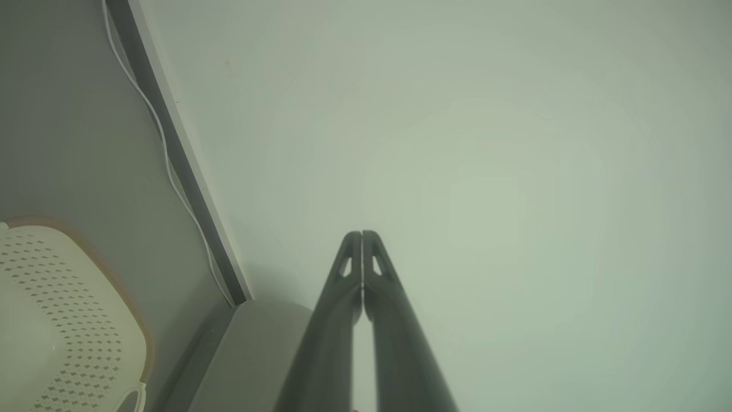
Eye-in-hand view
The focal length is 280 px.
**Question:** What's the depth of the spot at pixel [74, 97] in this frame? Answer in centimetres. No need to be exact.
**Answer:** 45cm

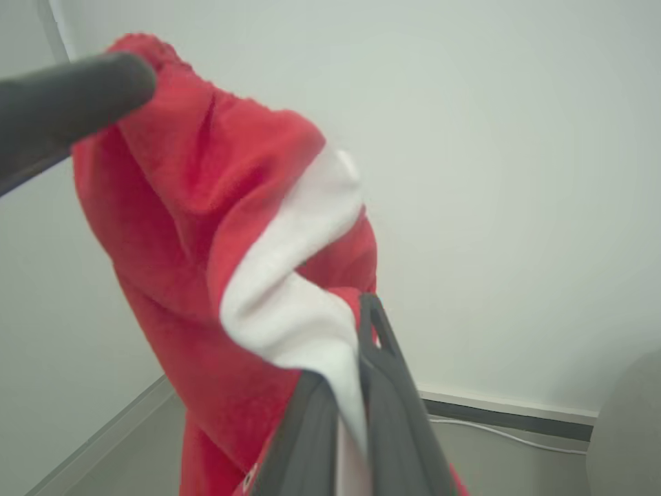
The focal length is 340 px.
**Question:** What's the depth of the spot at pixel [394, 89] in this frame? Answer in centimetres. No need to be exact.
**Answer:** 52cm

